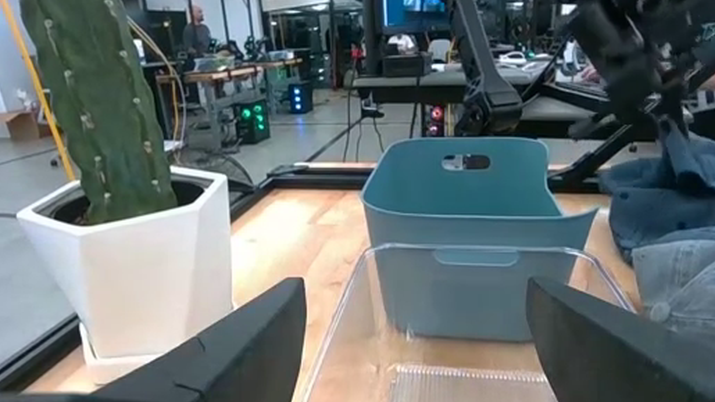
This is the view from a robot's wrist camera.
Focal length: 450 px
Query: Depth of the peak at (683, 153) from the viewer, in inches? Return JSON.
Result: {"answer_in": 18.8}
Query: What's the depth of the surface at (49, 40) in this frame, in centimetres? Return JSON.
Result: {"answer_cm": 29.0}
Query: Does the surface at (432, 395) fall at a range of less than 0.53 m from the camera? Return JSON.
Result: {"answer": true}
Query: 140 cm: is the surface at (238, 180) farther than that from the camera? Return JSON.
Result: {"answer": false}
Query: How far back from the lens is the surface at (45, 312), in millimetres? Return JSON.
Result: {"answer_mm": 2103}
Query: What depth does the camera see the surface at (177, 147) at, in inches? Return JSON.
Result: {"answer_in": 187.2}
